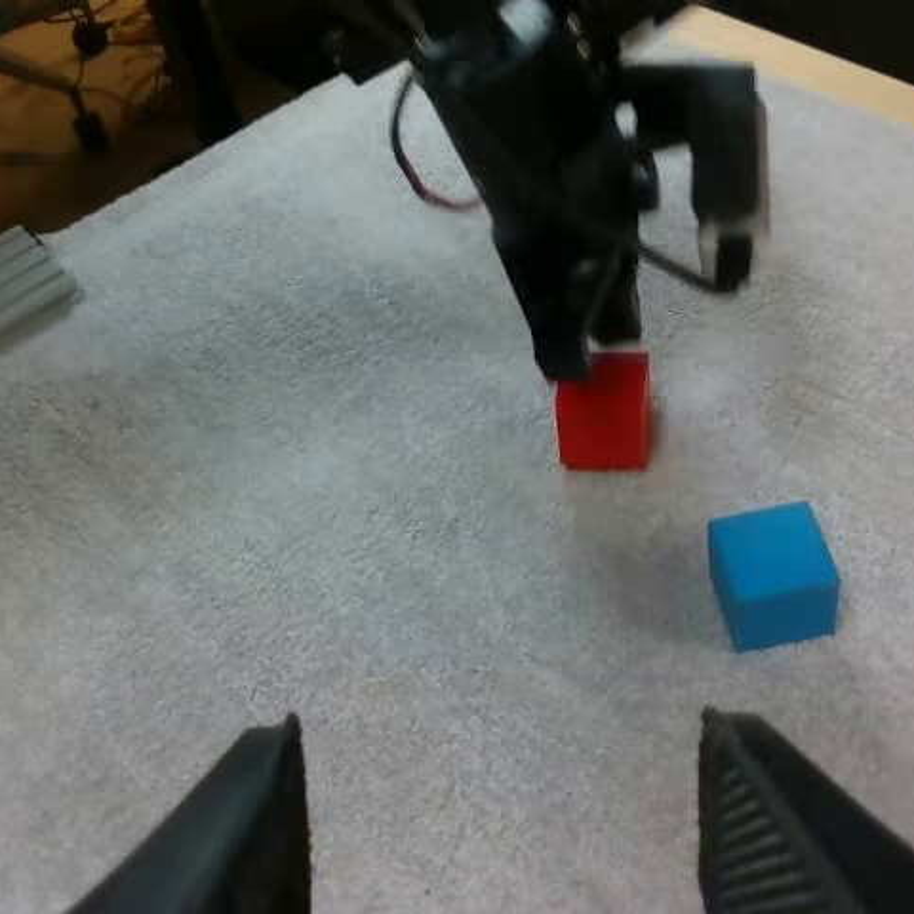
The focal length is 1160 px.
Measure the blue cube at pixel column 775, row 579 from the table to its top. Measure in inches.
1.6 inches
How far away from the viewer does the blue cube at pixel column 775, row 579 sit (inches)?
17.5 inches
